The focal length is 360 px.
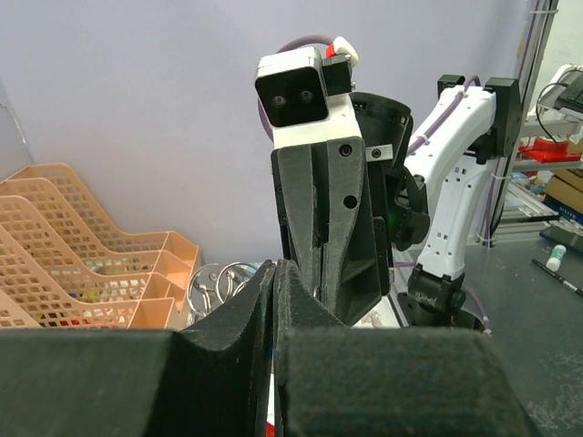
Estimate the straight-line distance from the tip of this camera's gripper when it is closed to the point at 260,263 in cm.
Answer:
75.5

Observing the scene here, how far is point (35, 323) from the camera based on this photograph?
1.806 feet

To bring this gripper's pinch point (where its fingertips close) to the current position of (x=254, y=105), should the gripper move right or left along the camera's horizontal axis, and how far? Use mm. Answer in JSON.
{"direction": "left", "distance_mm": 76}

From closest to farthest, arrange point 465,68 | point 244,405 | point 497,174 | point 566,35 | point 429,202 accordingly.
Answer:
point 244,405 → point 429,202 → point 465,68 → point 497,174 → point 566,35

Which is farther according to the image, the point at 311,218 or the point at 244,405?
the point at 311,218

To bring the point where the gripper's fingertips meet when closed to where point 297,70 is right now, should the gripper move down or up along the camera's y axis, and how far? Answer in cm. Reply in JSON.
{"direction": "up", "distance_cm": 10.9}

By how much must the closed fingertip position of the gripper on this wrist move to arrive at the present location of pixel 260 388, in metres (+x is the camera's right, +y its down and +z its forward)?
(0.000, 0.015, -0.076)

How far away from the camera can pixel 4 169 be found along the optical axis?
68.1 cm

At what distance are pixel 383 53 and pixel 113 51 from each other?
520 millimetres

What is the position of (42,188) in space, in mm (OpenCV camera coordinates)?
(-490, -69, 686)

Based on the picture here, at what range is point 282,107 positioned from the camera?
23.1cm

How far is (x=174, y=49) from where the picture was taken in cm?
67.3

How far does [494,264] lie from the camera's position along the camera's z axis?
83.5cm

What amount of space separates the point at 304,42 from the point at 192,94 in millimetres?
243

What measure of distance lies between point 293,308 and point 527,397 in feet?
2.055

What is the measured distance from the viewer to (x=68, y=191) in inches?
30.43

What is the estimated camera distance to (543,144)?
139.3 centimetres

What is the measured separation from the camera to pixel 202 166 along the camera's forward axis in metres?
0.791

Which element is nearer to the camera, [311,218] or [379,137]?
[311,218]

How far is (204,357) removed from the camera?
0.042 m

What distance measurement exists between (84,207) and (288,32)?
0.576 metres

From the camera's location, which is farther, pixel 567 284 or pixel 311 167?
pixel 567 284

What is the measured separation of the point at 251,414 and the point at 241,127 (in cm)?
73.5

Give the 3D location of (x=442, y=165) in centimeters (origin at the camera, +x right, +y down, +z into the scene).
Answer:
(16.3, -6.4, 39.5)

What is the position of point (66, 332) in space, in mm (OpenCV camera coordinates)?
(-22, 11, 34)

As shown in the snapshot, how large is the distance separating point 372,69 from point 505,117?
34.0 cm

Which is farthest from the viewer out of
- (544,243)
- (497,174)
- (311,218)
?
(544,243)
